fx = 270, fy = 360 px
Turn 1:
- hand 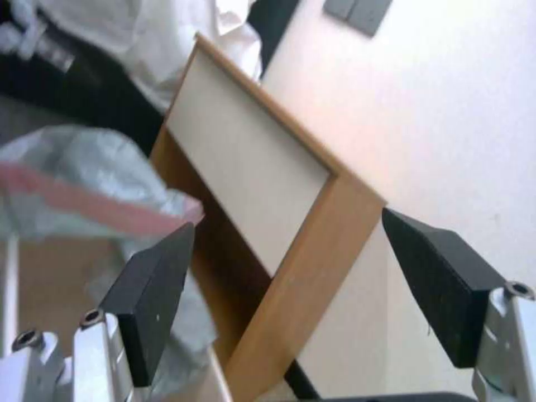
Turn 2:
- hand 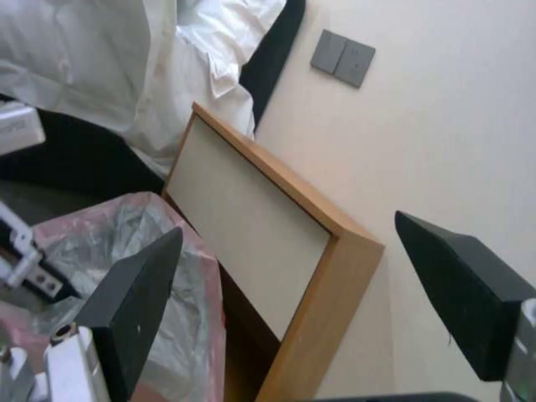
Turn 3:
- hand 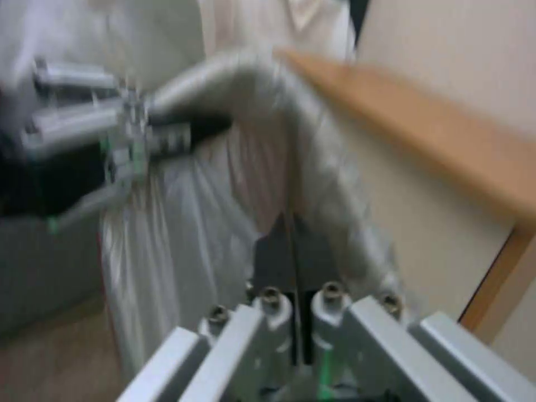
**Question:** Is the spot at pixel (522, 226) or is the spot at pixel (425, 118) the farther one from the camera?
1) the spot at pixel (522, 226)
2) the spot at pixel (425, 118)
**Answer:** 2) the spot at pixel (425, 118)

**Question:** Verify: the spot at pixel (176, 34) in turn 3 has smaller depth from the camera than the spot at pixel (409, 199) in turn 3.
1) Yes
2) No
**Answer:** 2) No

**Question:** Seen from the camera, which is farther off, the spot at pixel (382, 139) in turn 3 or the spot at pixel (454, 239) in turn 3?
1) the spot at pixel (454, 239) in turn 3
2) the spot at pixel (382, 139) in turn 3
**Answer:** 2) the spot at pixel (382, 139) in turn 3

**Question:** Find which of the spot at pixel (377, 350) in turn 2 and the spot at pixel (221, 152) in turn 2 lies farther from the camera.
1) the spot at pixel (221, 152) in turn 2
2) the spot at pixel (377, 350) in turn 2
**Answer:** 2) the spot at pixel (377, 350) in turn 2

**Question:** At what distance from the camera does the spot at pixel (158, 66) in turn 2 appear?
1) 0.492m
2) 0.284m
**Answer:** 1) 0.492m

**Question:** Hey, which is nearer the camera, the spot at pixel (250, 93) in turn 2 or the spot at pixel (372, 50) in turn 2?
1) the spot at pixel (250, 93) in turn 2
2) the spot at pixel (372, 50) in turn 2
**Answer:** 2) the spot at pixel (372, 50) in turn 2

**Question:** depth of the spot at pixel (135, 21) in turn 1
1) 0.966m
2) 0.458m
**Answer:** 2) 0.458m

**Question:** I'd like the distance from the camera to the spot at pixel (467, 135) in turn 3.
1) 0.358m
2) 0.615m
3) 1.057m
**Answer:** 1) 0.358m

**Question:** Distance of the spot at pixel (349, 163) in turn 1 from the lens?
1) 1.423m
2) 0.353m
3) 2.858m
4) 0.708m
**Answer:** 4) 0.708m

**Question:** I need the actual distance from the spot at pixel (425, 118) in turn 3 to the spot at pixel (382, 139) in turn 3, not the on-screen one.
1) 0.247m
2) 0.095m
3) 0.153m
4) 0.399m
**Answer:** 2) 0.095m

